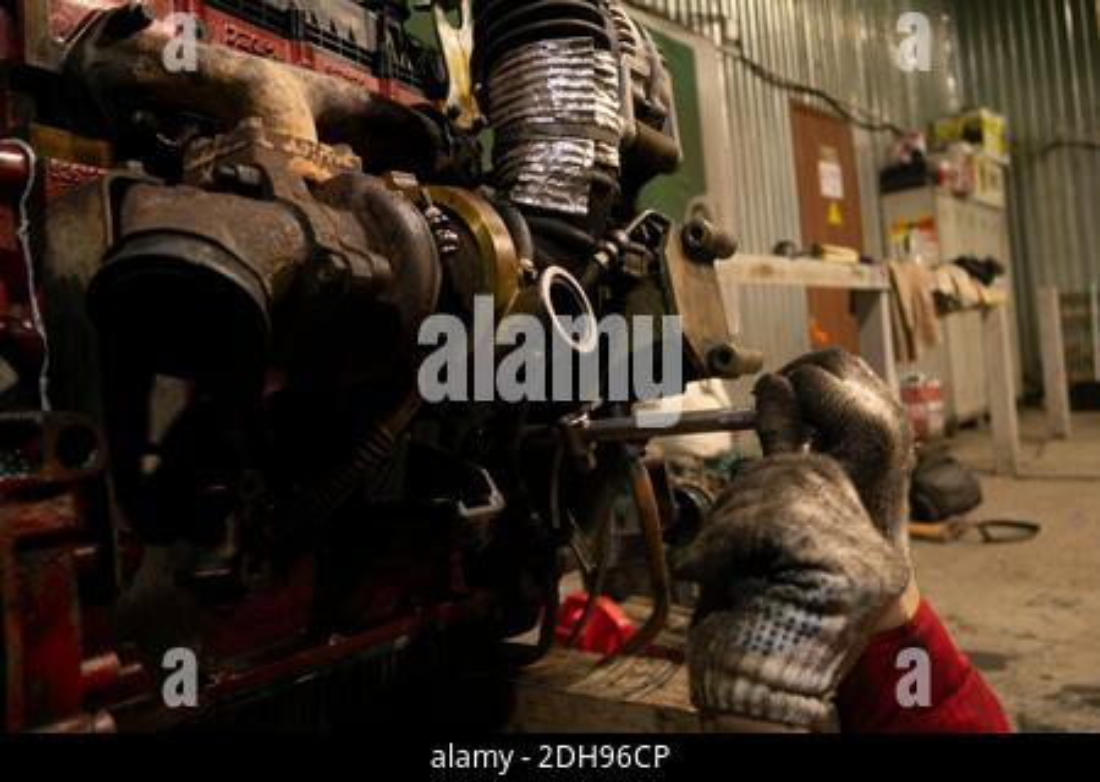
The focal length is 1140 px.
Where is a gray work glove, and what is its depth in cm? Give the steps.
Position in the image: (785, 592)
Opposite edges: (754, 719), (817, 455)
Apparent size = sqrt((817 - 754)^2 + (719 - 455)^2) = 271 px
Physical size ≈ 15.8 cm
Depth = focal length * physical size / apparent size = 1140 * 15.8 / 271 = 66.5 cm
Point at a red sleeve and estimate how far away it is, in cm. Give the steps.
Position in the image: (903, 685)
Opposite edges: (847, 678), (996, 697)
Apparent size = sqrt((996 - 847)^2 + (697 - 678)^2) = 150 px
Physical size ≈ 10.0 cm
Depth = focal length * physical size / apparent size = 1140 * 10.0 / 150 = 76.0 cm
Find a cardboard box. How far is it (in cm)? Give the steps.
Position in the image: (974, 133)
Opposite edges: (932, 128), (1008, 140)
Apparent size = sqrt((1008 - 932)^2 + (140 - 128)^2) = 77 px
Physical size ≈ 28.0 cm
Depth = focal length * physical size / apparent size = 1140 * 28.0 / 77 = 414.5 cm
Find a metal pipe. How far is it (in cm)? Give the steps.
Position in the image: (651, 560)
Opposite edges: (639, 455), (649, 643)
Apparent size = sqrt((649 - 639)^2 + (643 - 455)^2) = 188 px
Physical size ≈ 15.7 cm
Depth = focal length * physical size / apparent size = 1140 * 15.7 / 188 = 95.2 cm
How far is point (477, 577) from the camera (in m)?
1.006
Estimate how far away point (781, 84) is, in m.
3.318
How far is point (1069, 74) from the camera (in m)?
4.589
